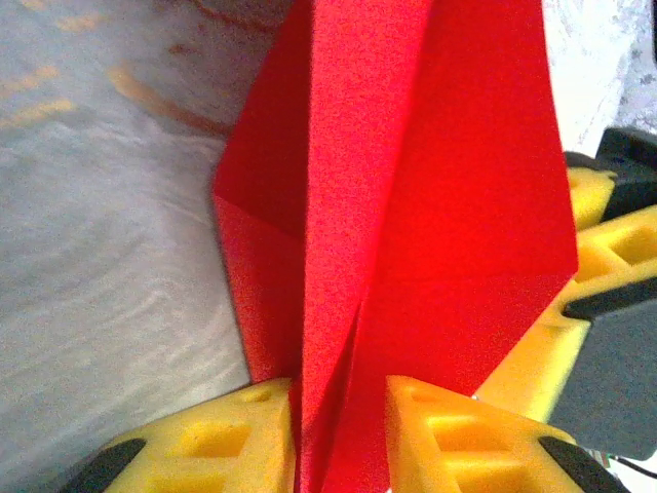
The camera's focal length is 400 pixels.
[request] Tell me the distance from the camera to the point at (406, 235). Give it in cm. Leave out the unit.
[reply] 7.9
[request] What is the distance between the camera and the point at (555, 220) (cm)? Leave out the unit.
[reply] 7.2
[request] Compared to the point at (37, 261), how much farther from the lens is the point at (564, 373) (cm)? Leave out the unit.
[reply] 3.1
